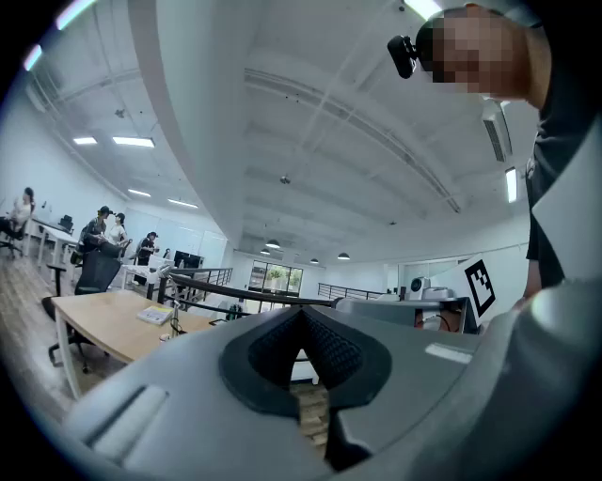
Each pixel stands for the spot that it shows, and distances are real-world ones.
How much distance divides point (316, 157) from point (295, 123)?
2.875 ft

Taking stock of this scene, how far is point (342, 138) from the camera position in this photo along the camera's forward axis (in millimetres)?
2239

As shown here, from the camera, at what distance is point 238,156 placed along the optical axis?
264.0 centimetres

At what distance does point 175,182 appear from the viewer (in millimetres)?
4146

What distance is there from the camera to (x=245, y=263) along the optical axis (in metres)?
6.409

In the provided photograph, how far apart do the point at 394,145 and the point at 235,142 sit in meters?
2.800

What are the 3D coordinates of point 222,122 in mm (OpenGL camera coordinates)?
(-1016, 1504, -1397)

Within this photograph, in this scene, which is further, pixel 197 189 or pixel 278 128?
pixel 278 128

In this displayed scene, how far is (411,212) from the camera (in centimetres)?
402.8

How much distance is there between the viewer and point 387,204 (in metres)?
3.961

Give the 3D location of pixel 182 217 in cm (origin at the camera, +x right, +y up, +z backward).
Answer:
(-499.1, 88.3, -492.1)

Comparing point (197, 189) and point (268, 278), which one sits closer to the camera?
point (197, 189)

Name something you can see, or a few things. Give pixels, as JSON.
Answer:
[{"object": "lamp", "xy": [175, 319]}]

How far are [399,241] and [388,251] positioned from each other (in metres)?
0.612

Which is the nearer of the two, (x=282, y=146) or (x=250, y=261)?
(x=282, y=146)

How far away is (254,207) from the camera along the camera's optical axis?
531.7cm

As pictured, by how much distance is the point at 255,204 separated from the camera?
521.7 centimetres

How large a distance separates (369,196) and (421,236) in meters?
3.362
